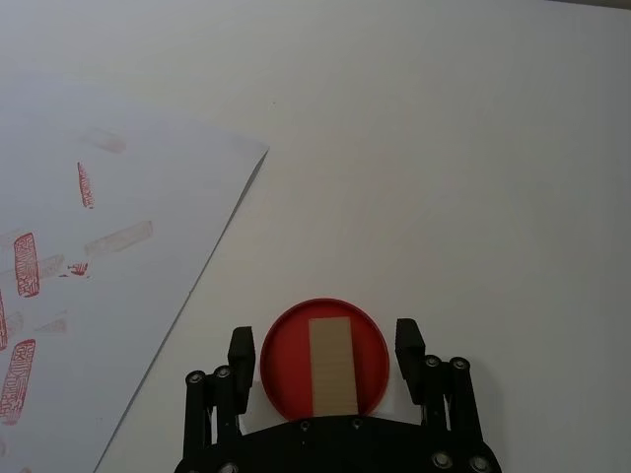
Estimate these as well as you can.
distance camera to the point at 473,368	8 in.
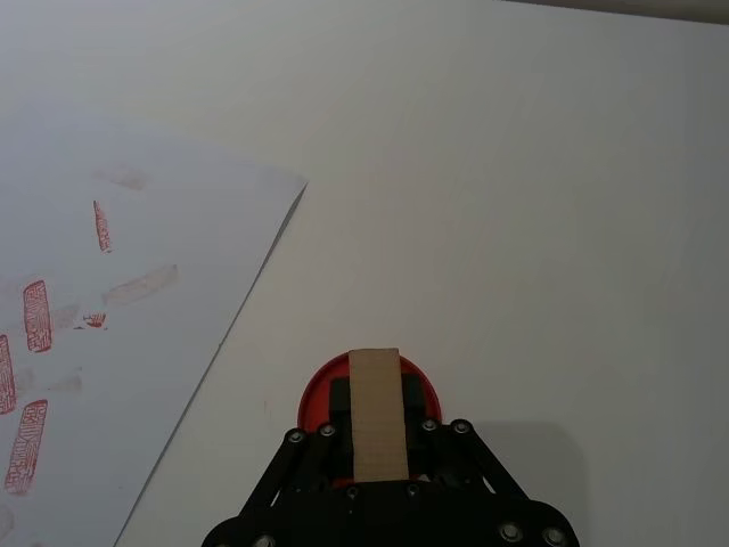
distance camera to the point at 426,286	9 in.
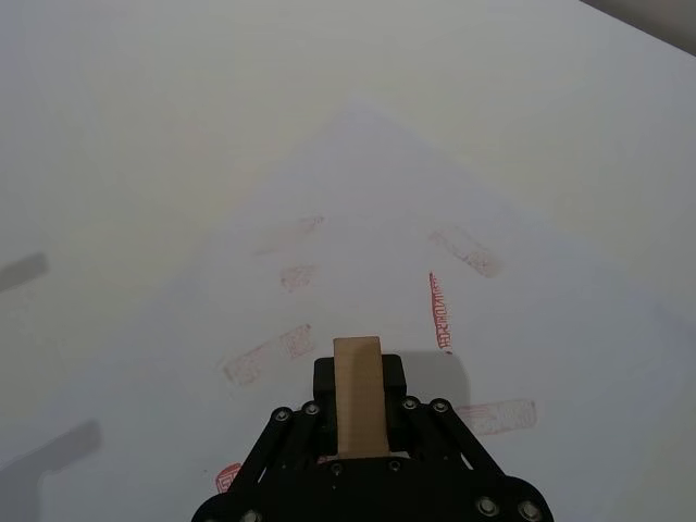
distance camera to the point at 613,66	8 in.
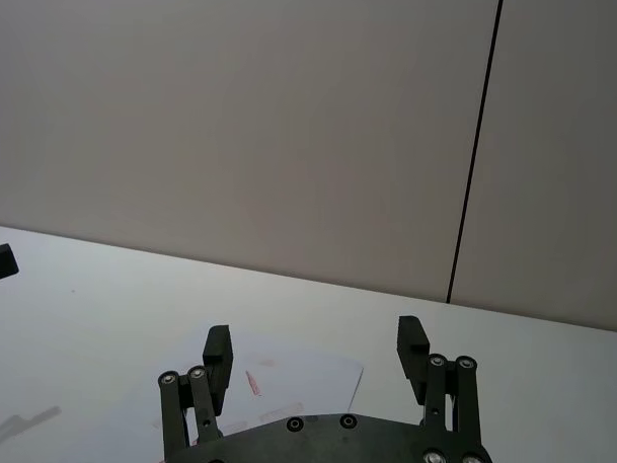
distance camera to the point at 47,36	23 in.
